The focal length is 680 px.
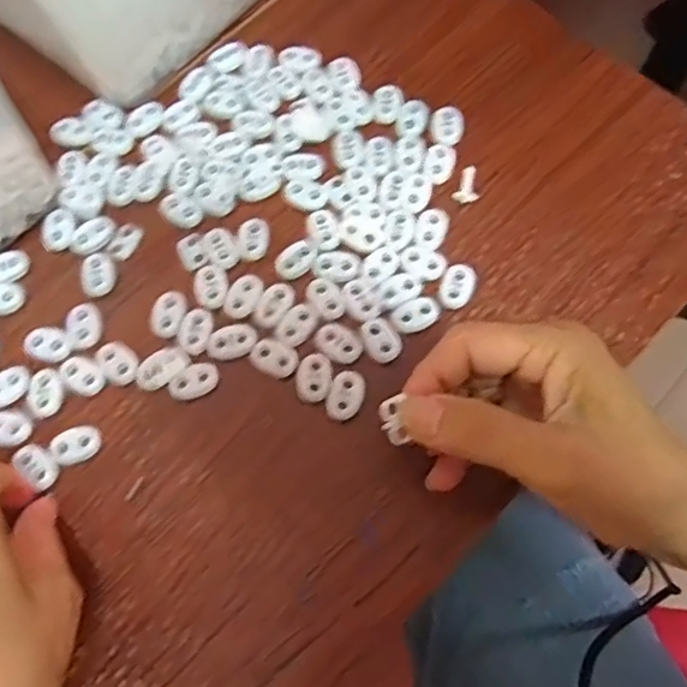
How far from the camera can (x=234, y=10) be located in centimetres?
39.2

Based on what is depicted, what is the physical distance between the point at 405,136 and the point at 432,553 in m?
0.212

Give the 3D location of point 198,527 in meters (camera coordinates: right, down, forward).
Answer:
(-0.066, 0.084, 0.310)

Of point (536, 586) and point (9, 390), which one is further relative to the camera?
point (536, 586)

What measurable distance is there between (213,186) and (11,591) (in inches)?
8.39

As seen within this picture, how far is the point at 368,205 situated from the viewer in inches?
13.75

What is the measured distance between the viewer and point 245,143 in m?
0.366

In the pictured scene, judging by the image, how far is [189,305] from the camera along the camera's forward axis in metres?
0.337

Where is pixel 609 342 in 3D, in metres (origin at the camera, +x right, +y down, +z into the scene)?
(0.130, 0.000, 0.334)

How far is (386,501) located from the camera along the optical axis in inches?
12.13

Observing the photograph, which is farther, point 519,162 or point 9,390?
point 519,162

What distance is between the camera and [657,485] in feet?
0.797

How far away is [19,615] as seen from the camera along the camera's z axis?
0.752 feet

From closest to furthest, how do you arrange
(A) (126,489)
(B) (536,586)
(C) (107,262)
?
(A) (126,489) → (C) (107,262) → (B) (536,586)

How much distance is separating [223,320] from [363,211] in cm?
9.0

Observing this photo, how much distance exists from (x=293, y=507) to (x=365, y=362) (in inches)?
2.96

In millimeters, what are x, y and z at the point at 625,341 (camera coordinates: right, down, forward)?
(137, -1, 332)

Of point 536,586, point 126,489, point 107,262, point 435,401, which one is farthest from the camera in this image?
point 536,586

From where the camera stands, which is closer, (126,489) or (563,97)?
(126,489)

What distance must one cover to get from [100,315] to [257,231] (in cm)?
8.9

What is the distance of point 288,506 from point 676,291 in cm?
22.0

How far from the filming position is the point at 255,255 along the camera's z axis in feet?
1.124

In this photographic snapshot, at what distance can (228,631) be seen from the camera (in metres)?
0.295
